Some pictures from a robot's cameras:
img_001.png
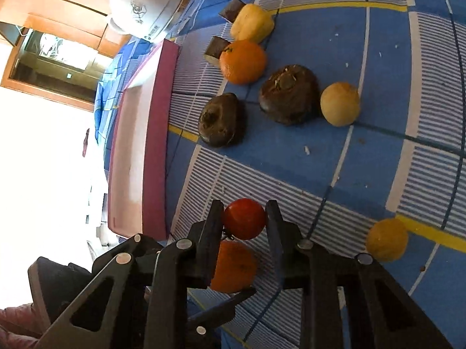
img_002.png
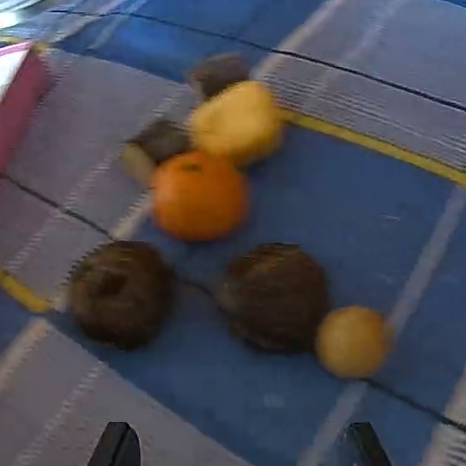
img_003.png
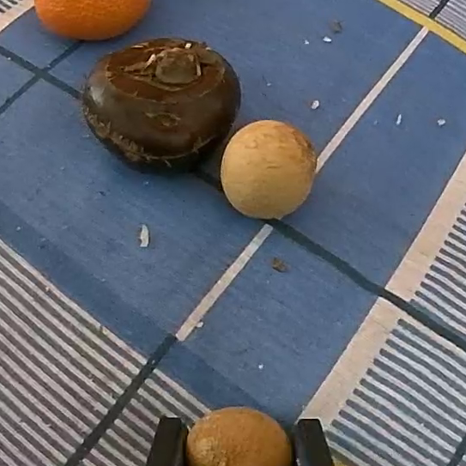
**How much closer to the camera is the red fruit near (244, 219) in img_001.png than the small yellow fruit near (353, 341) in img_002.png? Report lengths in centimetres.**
8.1 centimetres

